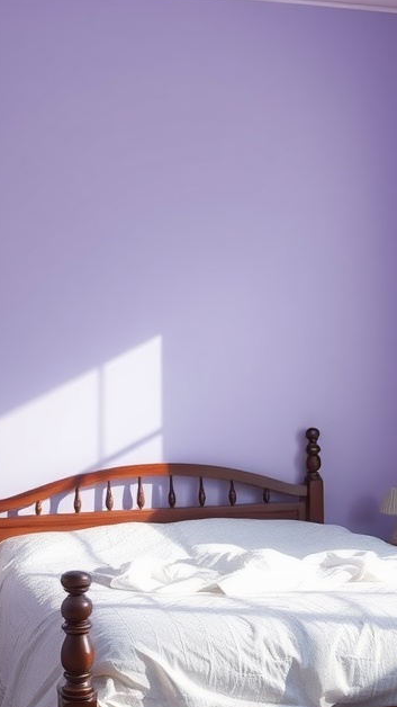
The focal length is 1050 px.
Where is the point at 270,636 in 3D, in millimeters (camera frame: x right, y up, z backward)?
(170, -671, -2503)

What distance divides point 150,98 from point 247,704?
8.78ft

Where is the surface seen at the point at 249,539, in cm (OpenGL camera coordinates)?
(18, -67, -380)

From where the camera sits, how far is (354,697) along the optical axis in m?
2.53

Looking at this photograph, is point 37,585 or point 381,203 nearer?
point 37,585

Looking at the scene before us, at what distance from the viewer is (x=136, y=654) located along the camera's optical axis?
2.39 m

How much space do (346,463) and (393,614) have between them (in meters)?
1.89

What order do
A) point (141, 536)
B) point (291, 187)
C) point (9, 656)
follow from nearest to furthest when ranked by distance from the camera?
point (9, 656) → point (141, 536) → point (291, 187)

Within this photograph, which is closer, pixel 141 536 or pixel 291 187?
pixel 141 536

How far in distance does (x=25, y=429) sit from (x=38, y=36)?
1.57 meters

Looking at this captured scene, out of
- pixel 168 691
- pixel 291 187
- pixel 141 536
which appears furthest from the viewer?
pixel 291 187

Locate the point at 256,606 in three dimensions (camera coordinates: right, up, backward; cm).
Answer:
(15, -65, -272)

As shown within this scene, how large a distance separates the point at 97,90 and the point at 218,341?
1136mm

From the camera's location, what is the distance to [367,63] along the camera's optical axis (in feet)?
15.3

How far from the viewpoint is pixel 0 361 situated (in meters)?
4.08

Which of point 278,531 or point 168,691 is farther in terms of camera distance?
point 278,531

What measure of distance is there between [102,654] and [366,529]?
2.36 meters

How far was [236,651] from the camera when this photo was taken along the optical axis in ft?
8.07

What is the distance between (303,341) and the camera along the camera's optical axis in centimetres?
451

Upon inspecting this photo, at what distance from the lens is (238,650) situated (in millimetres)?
2461

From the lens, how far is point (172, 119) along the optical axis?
14.3 feet

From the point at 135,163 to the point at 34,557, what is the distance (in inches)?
66.9

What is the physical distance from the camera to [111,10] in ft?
14.1
